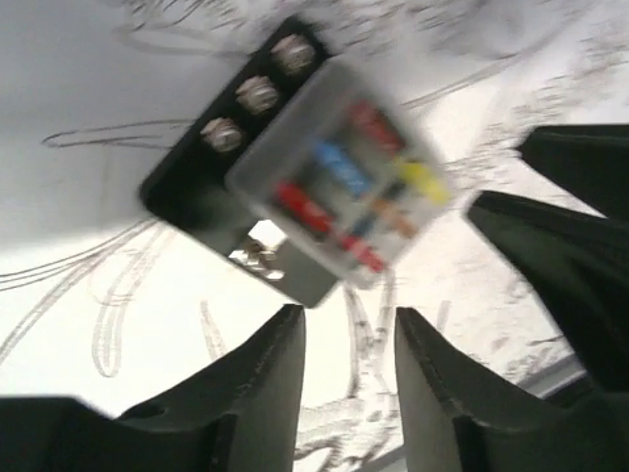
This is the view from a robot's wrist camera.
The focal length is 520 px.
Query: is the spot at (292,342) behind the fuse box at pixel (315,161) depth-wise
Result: no
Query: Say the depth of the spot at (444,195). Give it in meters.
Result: 0.166 meters
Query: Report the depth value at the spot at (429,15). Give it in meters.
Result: 0.170 meters
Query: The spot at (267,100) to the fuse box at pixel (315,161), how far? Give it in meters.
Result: 0.026 meters
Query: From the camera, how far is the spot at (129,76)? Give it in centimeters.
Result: 13.5 centimeters
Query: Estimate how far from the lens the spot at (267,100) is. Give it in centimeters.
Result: 15.1 centimeters
